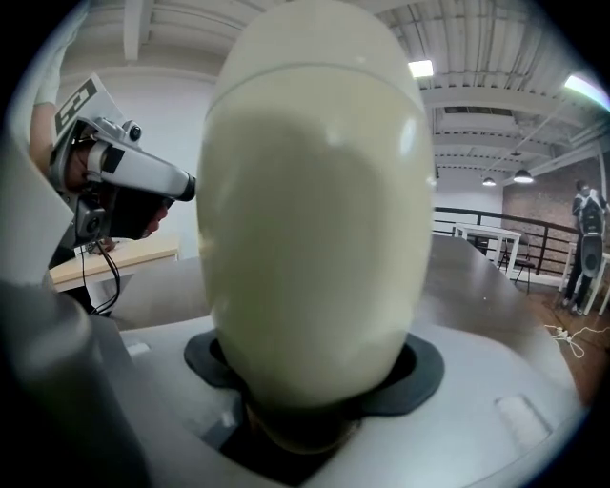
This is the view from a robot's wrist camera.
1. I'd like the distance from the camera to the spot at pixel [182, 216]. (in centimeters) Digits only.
113.5
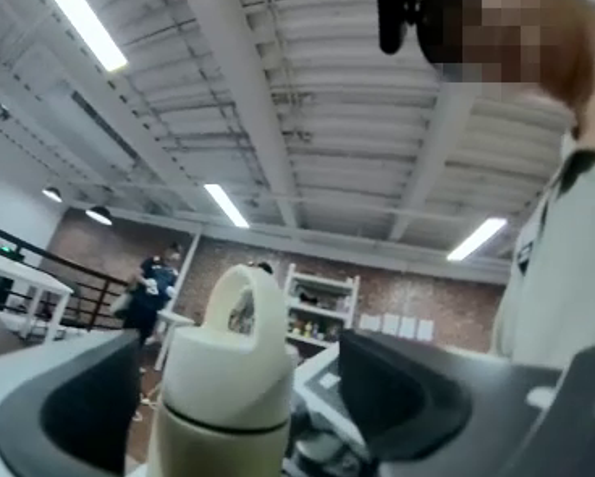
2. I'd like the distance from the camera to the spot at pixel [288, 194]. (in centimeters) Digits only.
314.6
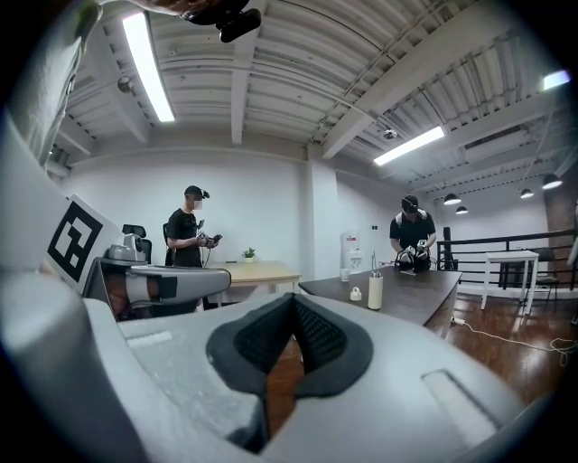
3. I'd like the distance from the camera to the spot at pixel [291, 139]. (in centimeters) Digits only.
225.9
